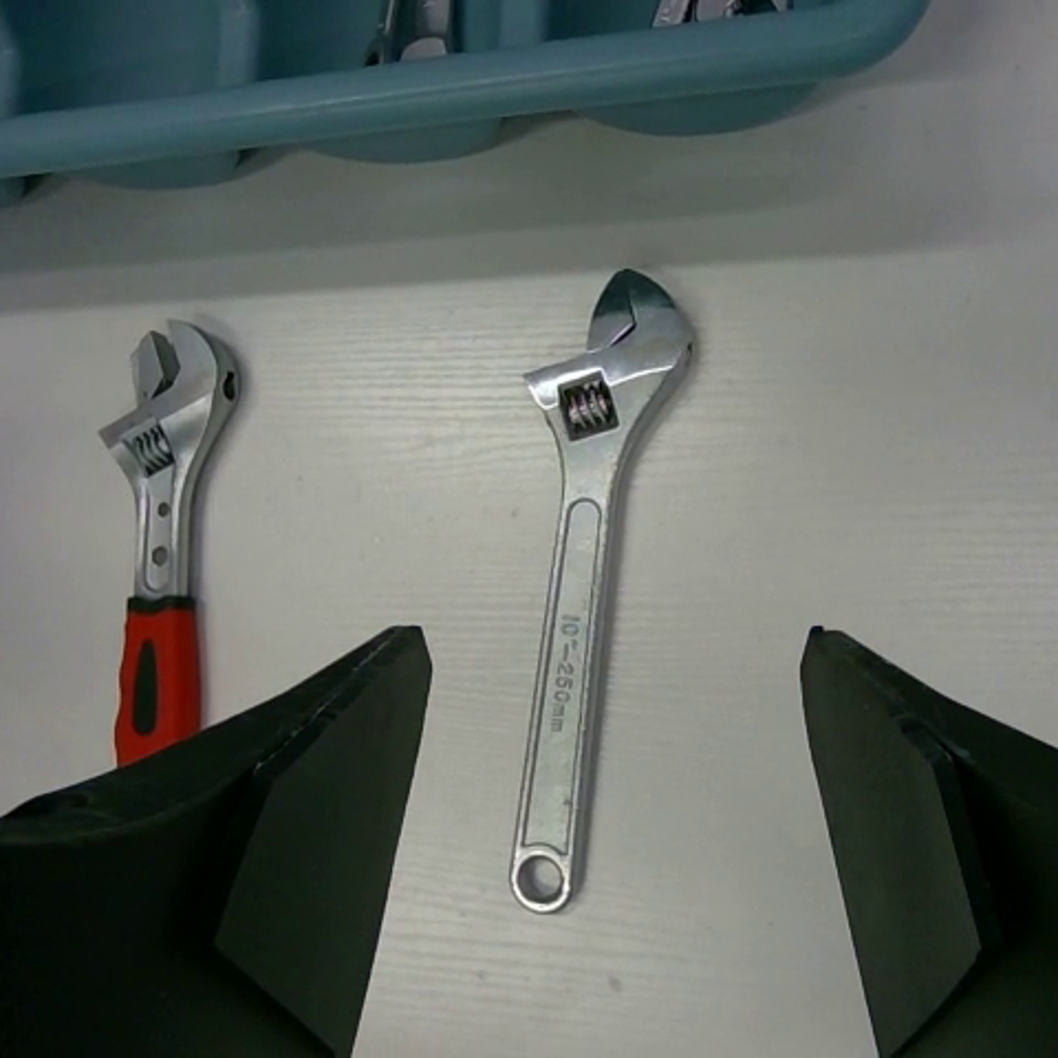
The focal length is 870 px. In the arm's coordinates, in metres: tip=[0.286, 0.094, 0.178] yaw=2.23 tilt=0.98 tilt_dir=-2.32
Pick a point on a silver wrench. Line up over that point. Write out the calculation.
Silver wrench: pixel (585, 596)
Where the gripper would land: (735, 629)
Offset right in the image ~ -0.054 m
Offset up in the image ~ 0.013 m
Image right, in the arm's axes = (cos(yaw), sin(yaw)) = (cos(2.23), sin(2.23)) = (-0.612, 0.790)
Image up, in the arm's axes = (-sin(yaw), cos(yaw)) = (-0.790, -0.612)
Move = offset right * image right + offset up * image up = -0.054 * (-0.612, 0.790) + 0.013 * (-0.790, -0.612) = (0.023, -0.051) m
Target = tip + move = (0.286, 0.094) + (0.023, -0.051) = (0.309, 0.043) m
Distance to move = sqrt(0.023**2 + (-0.051)**2) = 0.056 m
Lined up before moving (within 0.02 m)? 0.056 >= 0.02, so no
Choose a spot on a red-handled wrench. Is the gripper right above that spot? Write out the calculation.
Red-handled wrench: pixel (162, 552)
Where the gripper would land: (735, 629)
Offset right in the image ~ -0.247 m
Offset up in the image ~ 0.035 m
Image right, in the arm's axes = (cos(yaw), sin(yaw)) = (cos(2.23), sin(2.23)) = (-0.612, 0.790)
Image up, in the arm's axes = (-sin(yaw), cos(yaw)) = (-0.790, -0.612)
Move = offset right * image right + offset up * image up = -0.247 * (-0.612, 0.790) + 0.035 * (-0.790, -0.612) = (0.124, -0.217) m
Target = tip + move = (0.286, 0.094) + (0.124, -0.217) = (0.410, -0.123) m
Distance to move = sqrt(0.124**2 + (-0.217)**2) = 0.250 m
Lined up (within 0.02 m)? 0.250 >= 0.02, so no
